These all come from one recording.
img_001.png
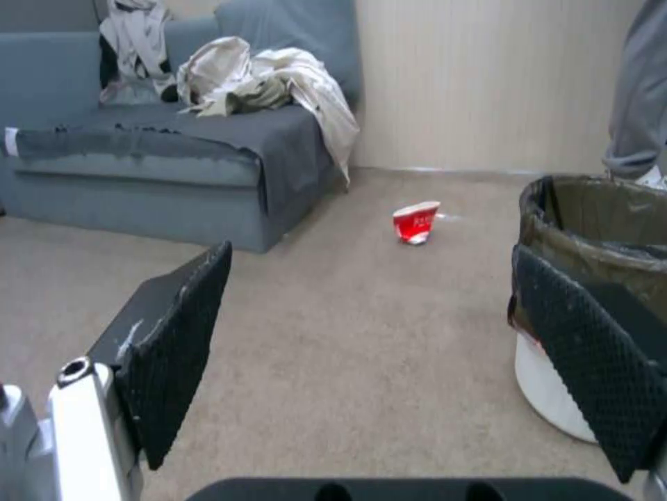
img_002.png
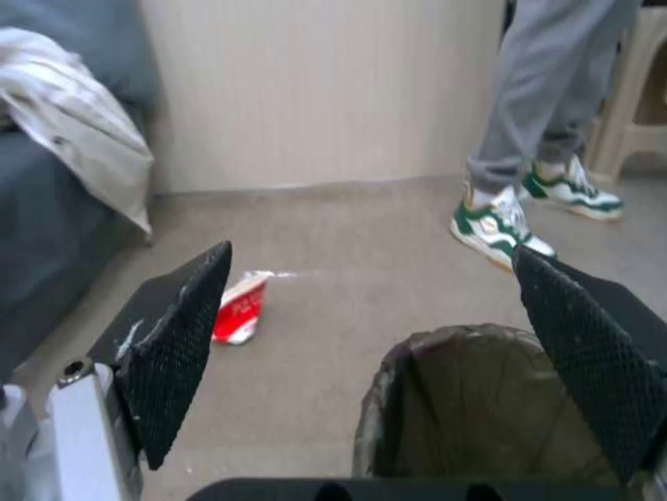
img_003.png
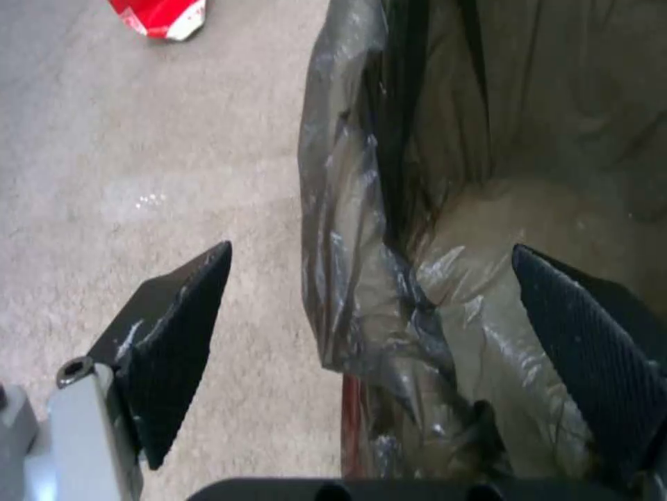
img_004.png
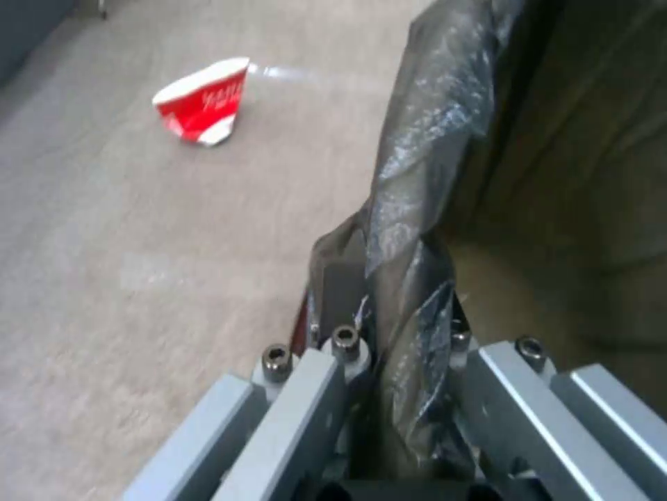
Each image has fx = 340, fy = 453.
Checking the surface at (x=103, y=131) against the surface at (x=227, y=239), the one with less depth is the surface at (x=227, y=239).
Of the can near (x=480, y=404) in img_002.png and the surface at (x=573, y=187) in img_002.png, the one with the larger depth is the surface at (x=573, y=187) in img_002.png.
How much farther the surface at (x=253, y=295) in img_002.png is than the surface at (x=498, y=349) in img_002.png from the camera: 0.391 m.
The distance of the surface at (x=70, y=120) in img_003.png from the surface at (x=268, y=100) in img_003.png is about 0.268 m.
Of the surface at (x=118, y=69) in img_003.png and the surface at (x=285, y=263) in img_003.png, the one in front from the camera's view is the surface at (x=285, y=263) in img_003.png.
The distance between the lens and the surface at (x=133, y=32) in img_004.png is 0.753 m.
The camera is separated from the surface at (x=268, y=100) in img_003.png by 0.441 m.
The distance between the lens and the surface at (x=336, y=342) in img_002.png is 0.702 m.
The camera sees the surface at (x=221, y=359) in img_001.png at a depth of 0.672 m.
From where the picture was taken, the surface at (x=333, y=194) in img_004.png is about 0.547 m away.
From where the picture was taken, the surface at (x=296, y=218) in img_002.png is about 1.080 m away.
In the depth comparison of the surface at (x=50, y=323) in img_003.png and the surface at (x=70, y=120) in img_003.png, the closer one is the surface at (x=50, y=323) in img_003.png.
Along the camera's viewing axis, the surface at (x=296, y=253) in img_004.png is 0.486 m out.
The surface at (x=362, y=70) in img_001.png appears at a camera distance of 1.513 m.
